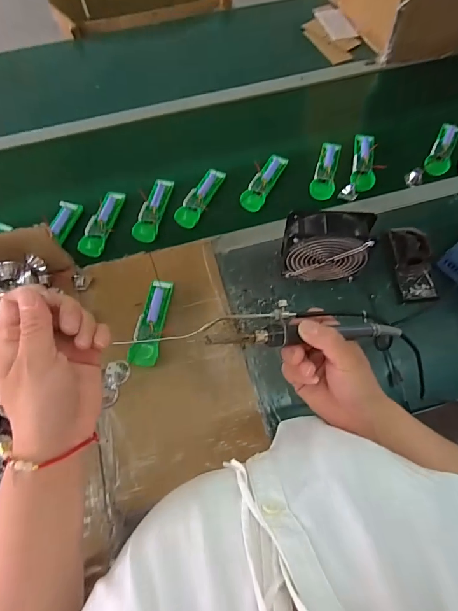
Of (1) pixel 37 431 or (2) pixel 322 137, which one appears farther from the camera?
(2) pixel 322 137

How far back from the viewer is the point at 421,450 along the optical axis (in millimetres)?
312

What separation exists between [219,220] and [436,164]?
0.81 metres

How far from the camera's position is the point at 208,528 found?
23.5 cm

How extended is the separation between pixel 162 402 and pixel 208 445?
0.11 meters

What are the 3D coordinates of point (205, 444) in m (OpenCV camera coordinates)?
(-0.038, 0.228, 0.591)

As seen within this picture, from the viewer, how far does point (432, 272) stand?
68.4cm

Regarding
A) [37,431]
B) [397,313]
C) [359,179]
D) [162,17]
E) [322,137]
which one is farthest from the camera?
[322,137]

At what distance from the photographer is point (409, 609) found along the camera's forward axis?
169 mm

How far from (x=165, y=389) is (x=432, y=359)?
0.49 metres

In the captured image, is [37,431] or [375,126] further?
[375,126]

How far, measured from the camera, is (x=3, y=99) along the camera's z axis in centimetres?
104.0

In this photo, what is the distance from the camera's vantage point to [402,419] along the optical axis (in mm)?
315

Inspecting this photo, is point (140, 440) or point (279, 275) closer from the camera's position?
point (140, 440)

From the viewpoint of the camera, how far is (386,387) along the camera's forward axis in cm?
62.0

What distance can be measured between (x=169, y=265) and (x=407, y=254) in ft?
1.46

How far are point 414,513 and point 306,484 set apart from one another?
0.07 m

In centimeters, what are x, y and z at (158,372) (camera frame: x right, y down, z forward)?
(-12.4, 11.8, 63.4)

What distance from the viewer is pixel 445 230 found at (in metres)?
0.76

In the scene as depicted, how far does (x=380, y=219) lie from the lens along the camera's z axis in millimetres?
817

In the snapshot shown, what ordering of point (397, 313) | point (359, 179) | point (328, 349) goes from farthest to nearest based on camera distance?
point (359, 179)
point (397, 313)
point (328, 349)

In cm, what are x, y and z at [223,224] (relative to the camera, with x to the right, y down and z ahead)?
(-2.1, -31.7, 140.8)

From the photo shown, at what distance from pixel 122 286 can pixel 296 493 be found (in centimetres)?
53.9
